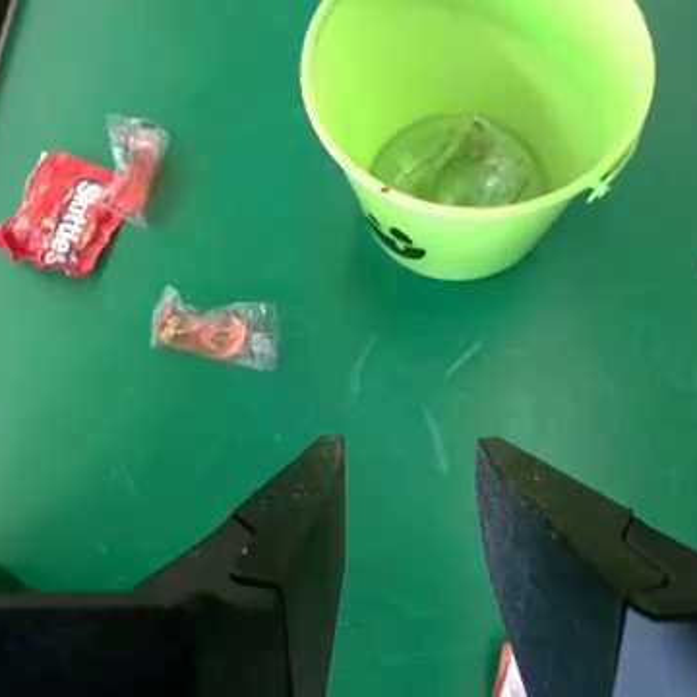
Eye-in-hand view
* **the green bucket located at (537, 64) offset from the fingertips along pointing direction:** 26.6 cm
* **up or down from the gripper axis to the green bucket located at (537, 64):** up
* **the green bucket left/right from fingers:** right 8.5 cm
